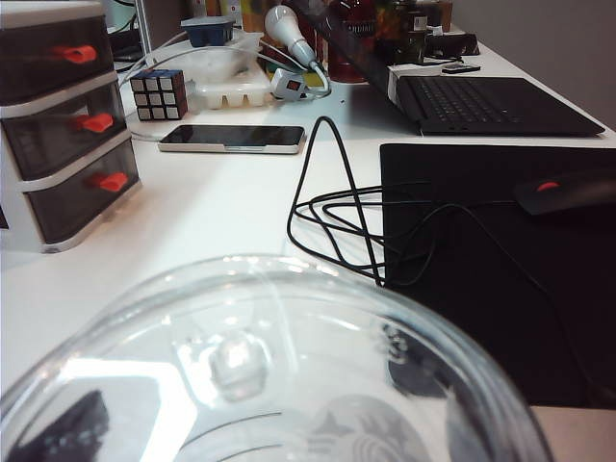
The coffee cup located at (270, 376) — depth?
The depth is 21.1 cm.
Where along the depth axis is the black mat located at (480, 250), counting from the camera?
About 30.8 cm.
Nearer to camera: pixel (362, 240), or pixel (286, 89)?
Pixel (362, 240) is in front.
